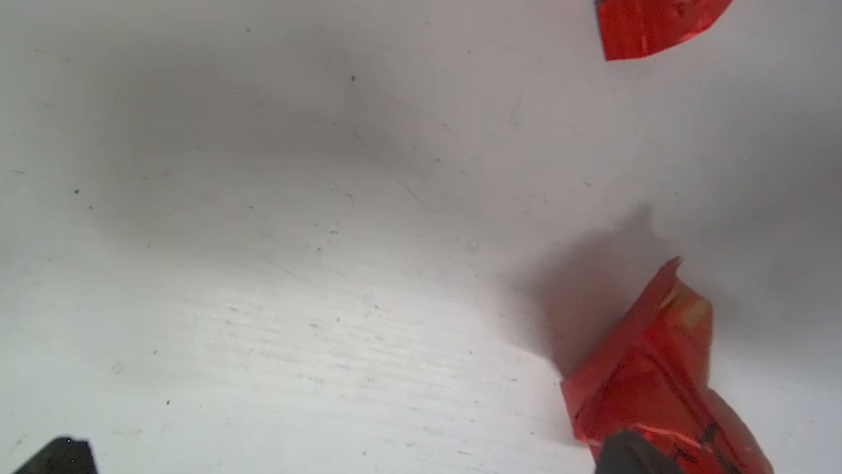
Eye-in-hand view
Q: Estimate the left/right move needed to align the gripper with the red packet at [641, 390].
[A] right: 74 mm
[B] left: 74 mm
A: A
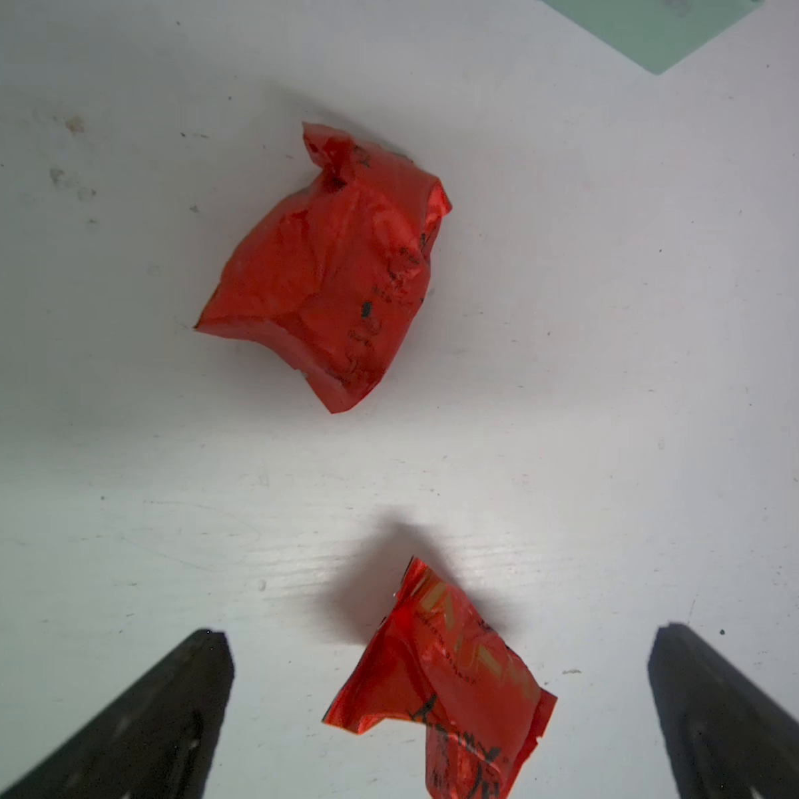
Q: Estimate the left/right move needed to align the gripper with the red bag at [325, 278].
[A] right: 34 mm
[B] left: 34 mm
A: B
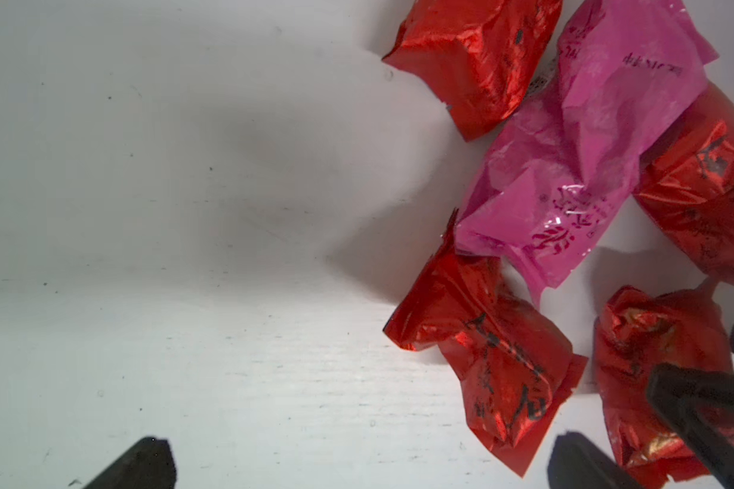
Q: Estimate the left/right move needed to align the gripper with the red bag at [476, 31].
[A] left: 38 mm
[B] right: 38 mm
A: B
